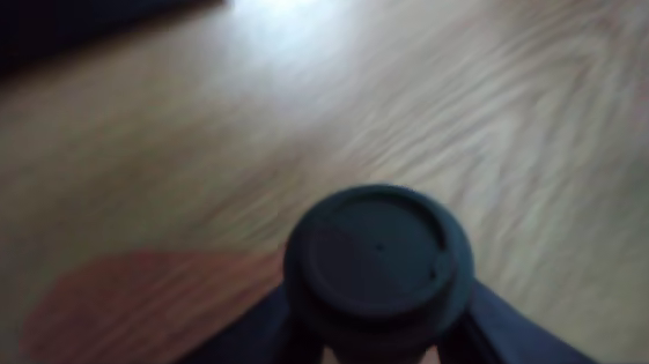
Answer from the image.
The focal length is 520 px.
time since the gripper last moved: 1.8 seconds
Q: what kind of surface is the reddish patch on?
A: the reddish patch is on a wood-grain surface.
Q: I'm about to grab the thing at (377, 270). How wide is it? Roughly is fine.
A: The thing at (377, 270) measures 3 cm across.
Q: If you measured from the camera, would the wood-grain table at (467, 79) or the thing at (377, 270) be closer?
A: Of the wood-grain table at (467, 79) and the thing at (377, 270), the lower depth value goes to the thing at (377, 270).
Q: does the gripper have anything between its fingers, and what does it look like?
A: yes, it seems to have a round thing with a dark top between its fingers.
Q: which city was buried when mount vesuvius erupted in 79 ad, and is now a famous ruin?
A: pompeii was buried by the eruption of mount vesuvius in 79 ad.
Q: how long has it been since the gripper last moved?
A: it's been 1.8 seconds since the gripper last moved.
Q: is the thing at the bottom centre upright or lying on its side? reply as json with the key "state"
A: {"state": "upright"}
